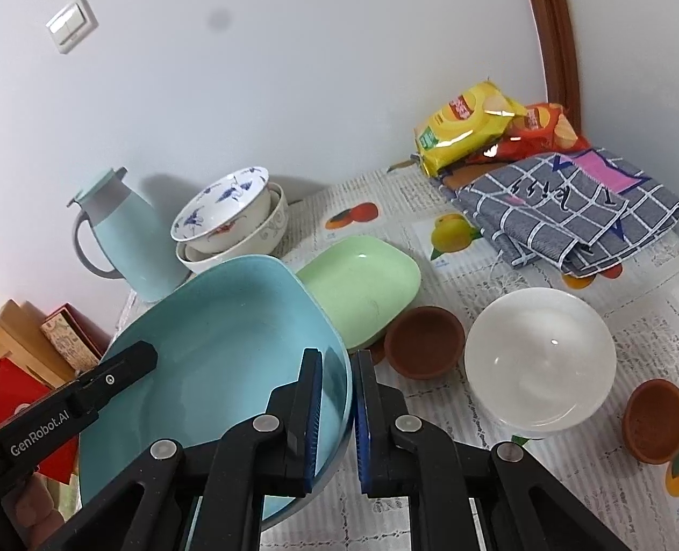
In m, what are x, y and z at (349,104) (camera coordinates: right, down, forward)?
(0.017, -0.290, 0.508)

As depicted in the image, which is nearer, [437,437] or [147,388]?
[437,437]

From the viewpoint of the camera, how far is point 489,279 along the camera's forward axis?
0.330m

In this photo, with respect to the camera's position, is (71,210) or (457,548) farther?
(71,210)

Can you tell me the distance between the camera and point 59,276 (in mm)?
613

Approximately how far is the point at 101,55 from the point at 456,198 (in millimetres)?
630

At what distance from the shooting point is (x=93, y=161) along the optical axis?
477mm

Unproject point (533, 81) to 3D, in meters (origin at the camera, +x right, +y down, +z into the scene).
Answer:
(0.391, -0.389, 0.497)

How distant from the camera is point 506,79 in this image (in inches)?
19.52

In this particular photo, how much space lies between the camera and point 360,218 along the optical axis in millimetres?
484

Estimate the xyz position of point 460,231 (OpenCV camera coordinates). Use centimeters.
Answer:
(15.1, -5.5, 39.2)

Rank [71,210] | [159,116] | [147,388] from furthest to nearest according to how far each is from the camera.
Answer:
[71,210] > [159,116] > [147,388]

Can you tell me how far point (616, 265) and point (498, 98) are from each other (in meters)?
0.279

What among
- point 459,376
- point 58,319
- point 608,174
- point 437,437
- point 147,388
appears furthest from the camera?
point 58,319

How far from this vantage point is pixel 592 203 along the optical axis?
1.013 ft

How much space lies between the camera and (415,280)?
34.5 centimetres

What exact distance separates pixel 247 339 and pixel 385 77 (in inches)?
19.70

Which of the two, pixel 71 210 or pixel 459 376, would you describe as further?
pixel 71 210

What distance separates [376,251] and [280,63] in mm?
343

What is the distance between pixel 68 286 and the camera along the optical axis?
25.07 inches

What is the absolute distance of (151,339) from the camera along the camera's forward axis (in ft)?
0.561

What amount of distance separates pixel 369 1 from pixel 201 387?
1.845ft

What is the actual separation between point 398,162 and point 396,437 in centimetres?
57.3
